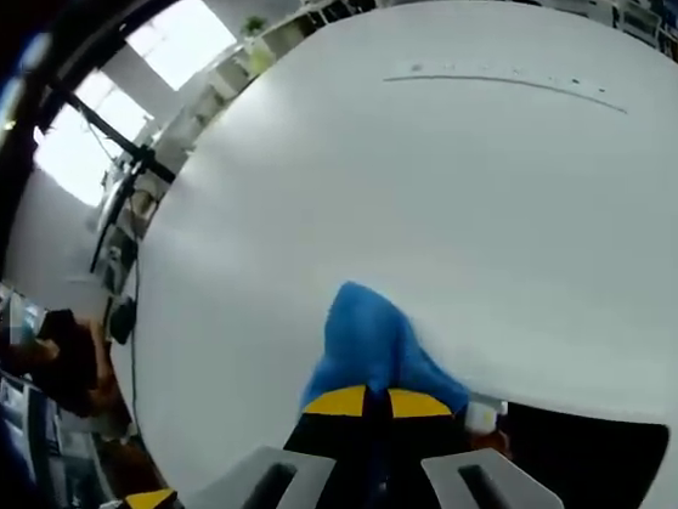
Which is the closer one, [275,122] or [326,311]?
[326,311]

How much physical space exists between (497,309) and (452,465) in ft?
0.316

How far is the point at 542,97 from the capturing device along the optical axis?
158mm

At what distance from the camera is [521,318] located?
0.361 feet

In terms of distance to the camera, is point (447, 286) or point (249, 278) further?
point (249, 278)

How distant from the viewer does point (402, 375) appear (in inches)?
4.10

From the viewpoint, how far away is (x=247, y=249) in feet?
0.770

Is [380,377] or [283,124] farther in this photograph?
[283,124]

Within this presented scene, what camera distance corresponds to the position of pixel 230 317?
0.687 feet

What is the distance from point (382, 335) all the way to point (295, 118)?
31.2cm

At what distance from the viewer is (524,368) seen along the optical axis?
9.8 cm

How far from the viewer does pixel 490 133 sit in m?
0.168

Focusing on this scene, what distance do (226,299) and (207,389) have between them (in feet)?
0.290

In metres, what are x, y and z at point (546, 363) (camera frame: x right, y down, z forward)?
(0.108, 0.057, 0.093)

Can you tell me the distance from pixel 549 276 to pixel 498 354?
0.181 ft

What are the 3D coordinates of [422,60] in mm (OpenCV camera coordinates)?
(104, -272, 265)

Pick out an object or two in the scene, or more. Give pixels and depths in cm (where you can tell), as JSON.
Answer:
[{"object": "blue cloth", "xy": [371, 339], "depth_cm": 11.2}, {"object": "mirror", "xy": [583, 462]}, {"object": "table", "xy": [474, 193], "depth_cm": 15.4}]

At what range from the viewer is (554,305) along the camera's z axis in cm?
10.3
